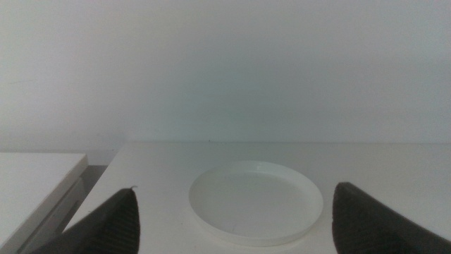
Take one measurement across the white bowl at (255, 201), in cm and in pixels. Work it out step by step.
Actual size ~ 18.0 cm
Edge pixels: (189, 203), (323, 203)
Size in the image = 323 - 189 = 134 px
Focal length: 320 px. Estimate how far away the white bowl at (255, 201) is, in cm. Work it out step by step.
Distance = focal length * actual size / size in the image = 320 * 18.0 / 134 = 43.0 cm
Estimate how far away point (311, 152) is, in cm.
62.5
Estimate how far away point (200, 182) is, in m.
0.489
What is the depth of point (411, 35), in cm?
58.0
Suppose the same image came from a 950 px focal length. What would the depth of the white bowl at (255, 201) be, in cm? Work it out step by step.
Distance = focal length * actual size / size in the image = 950 * 18.0 / 134 = 127.6 cm
